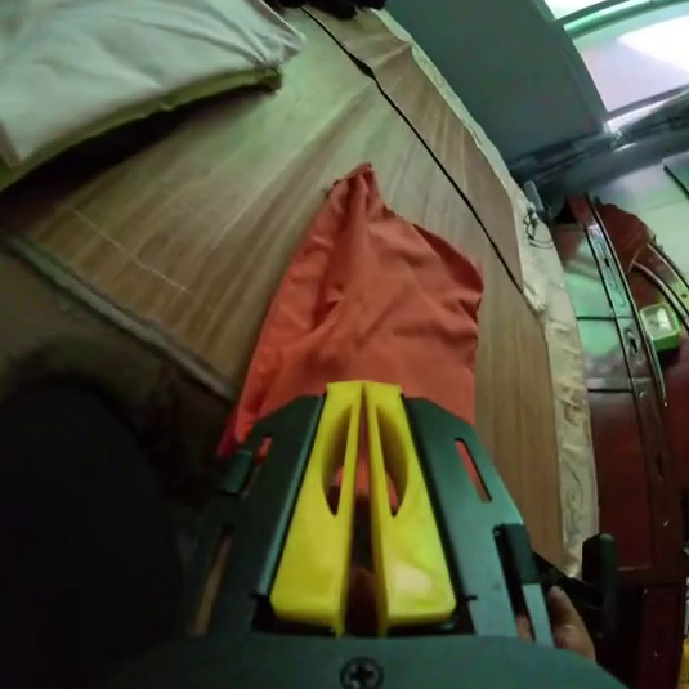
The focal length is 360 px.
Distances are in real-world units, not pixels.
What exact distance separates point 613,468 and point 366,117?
4.801 ft

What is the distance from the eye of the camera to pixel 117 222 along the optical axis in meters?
0.276

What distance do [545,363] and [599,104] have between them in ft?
8.394

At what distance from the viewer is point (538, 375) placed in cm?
113.8

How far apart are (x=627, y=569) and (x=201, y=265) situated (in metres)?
1.518

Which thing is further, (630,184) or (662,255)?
(630,184)

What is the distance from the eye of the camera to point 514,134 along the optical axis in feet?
8.391

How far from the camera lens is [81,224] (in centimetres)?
25.1

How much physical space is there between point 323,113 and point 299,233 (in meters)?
0.327

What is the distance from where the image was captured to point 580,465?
1.082 m

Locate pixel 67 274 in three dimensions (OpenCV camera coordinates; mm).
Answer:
(-213, -60, 233)

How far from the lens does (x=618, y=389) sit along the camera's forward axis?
1319 mm

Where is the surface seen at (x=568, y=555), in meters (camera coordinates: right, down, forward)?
(0.696, 0.632, 0.859)

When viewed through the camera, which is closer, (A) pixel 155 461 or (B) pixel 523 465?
(A) pixel 155 461

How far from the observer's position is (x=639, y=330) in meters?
1.420

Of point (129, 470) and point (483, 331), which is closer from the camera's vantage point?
point (129, 470)

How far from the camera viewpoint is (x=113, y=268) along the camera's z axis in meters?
0.263

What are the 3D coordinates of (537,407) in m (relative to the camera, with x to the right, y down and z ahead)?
(0.600, 0.183, 1.016)

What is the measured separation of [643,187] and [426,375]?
10.547 ft

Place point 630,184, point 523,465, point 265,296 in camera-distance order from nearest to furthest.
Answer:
1. point 265,296
2. point 523,465
3. point 630,184

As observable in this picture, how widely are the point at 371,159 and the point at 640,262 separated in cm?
215.1

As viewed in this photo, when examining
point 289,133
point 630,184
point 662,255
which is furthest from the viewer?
point 630,184

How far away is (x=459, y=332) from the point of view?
2.057 feet
